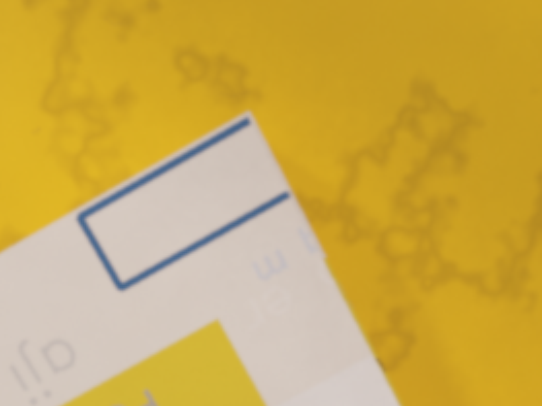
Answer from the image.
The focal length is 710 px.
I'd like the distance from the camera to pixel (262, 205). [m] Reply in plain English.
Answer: Pixel (262, 205) is at a depth of 0.145 m.
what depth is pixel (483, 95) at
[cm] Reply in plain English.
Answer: From where the picture was taken, pixel (483, 95) is about 18.4 cm away.
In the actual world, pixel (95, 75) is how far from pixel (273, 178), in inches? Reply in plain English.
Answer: A string stretched from pixel (95, 75) to pixel (273, 178) would measure 2.2 in.
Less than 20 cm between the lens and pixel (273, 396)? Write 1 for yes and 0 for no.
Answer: 1
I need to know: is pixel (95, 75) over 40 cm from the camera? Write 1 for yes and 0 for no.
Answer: 0
